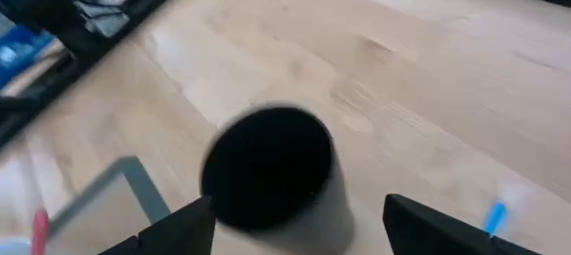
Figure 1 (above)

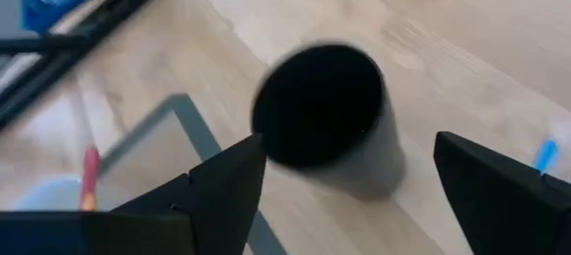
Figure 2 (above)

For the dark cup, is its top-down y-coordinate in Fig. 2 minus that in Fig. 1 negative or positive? negative
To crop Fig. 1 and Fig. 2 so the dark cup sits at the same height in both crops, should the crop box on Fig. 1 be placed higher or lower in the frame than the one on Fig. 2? lower
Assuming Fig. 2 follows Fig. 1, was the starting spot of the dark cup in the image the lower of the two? yes
